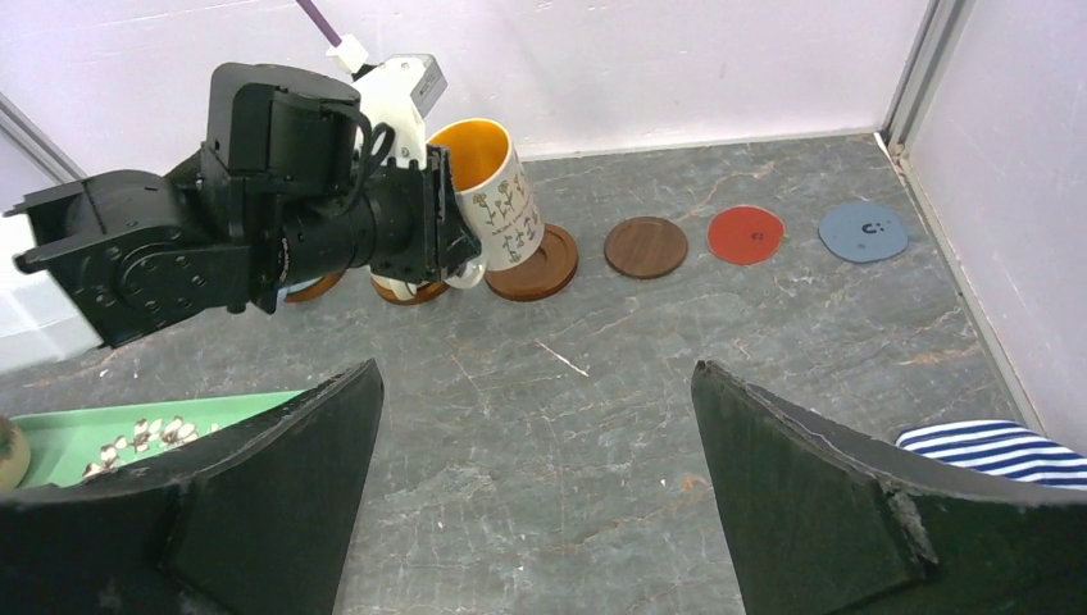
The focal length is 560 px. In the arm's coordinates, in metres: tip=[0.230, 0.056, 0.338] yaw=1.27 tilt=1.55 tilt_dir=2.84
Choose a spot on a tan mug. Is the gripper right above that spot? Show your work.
Tan mug: pixel (496, 201)
Where the gripper would land: (618, 604)
Gap right in the image ≈ -0.065 m
Gap up in the image ≈ 0.274 m
Image right, in the arm's axes = (cos(yaw), sin(yaw)) = (cos(1.27), sin(1.27)) = (0.296, 0.955)
Image up, in the arm's axes = (-sin(yaw), cos(yaw)) = (-0.955, 0.296)
Move = gap right * image right + gap up * image up = -0.065 * (0.296, 0.955) + 0.274 * (-0.955, 0.296) = (-0.281, 0.019) m
New position = tip + move = (0.230, 0.056) + (-0.281, 0.019) = (-0.051, 0.075) m
Distance to move = sqrt((-0.281)^2 + 0.019^2) = 0.282 m
Lined up (within 0.02 m)? 0.282 >= 0.02, so no
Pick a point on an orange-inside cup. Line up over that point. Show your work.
Orange-inside cup: pixel (473, 137)
Where the gripper would land: (618, 604)
Gap right in the image ≈ -0.086 m
Gap up in the image ≈ 0.344 m
Image right, in the arm's axes = (cos(yaw), sin(yaw)) = (cos(1.27), sin(1.27)) = (0.296, 0.955)
Image up, in the arm's axes = (-sin(yaw), cos(yaw)) = (-0.955, 0.296)
Move = gap right * image right + gap up * image up = -0.086 * (0.296, 0.955) + 0.344 * (-0.955, 0.296) = (-0.354, 0.020) m
New position = tip + move = (0.230, 0.056) + (-0.354, 0.020) = (-0.124, 0.076) m
Distance to move = sqrt((-0.354)^2 + 0.020^2) = 0.355 m
Lined up before moving (within 0.02 m)? 0.355 >= 0.02, so no
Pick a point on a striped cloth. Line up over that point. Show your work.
Striped cloth: pixel (994, 447)
Where the gripper would land: (618, 604)
Gap right in the image ≈ 0.292 m
Gap up in the image ≈ 0.094 m
Image right, in the arm's axes = (cos(yaw), sin(yaw)) = (cos(1.27), sin(1.27)) = (0.296, 0.955)
Image up, in the arm's axes = (-sin(yaw), cos(yaw)) = (-0.955, 0.296)
Move = gap right * image right + gap up * image up = 0.292 * (0.296, 0.955) + 0.094 * (-0.955, 0.296) = (-0.003, 0.307) m
New position = tip + move = (0.230, 0.056) + (-0.003, 0.307) = (0.227, 0.363) m
Distance to move = sqrt((-0.003)^2 + 0.307^2) = 0.307 m
Lined up before moving (within 0.02 m)? 0.307 >= 0.02, so no
